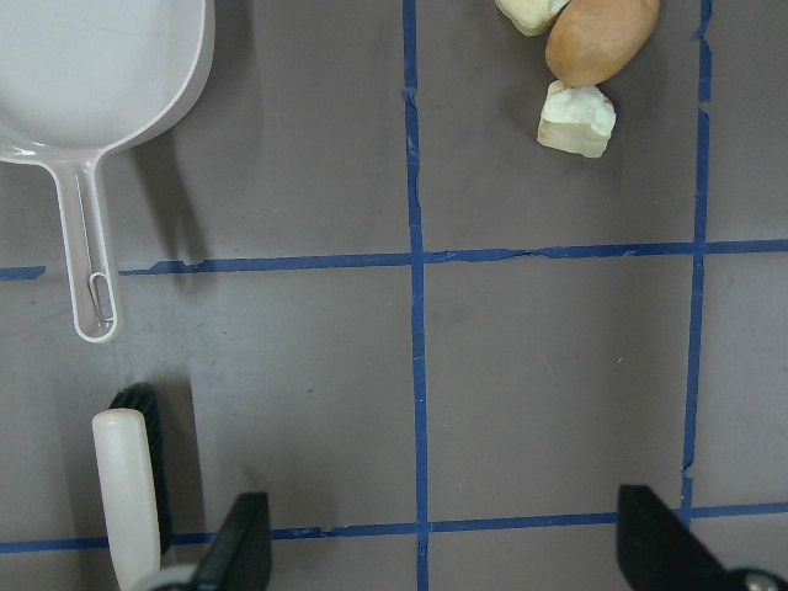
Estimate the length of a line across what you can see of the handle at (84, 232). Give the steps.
True size ~ 12.8 cm
Endpoints: (73, 161), (102, 341)
Size in pixels = sqrt((102 - 73)**2 + (341 - 161)**2) = 182 px
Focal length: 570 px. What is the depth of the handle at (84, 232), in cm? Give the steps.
Depth = focal length * true size / size in pixels = 570 * 12.8 / 182 = 40.1 cm
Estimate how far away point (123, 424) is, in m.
0.427
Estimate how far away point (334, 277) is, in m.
0.472
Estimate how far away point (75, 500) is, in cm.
49.2
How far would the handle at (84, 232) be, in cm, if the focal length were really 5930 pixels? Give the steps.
Depth = focal length * true size / size in pixels = 5930 * 12.8 / 182 = 417.1 cm
